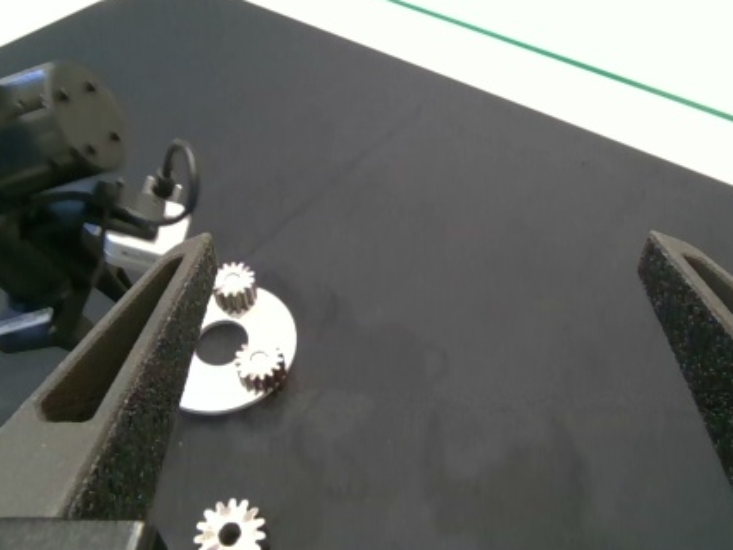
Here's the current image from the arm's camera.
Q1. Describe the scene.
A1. Two gripper fingers frame a dark work surface. On the left, a pale round plate with a hole in it carries small toothed gears, and another gear lies loose nearer the camera. Part of a dark mechanical device with a cable is visible at the upper left.

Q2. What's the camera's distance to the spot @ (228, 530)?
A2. about 41.6cm

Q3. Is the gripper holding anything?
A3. No, there is nothing between the gripper's fingers.

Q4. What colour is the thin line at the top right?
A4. The thin line is green.

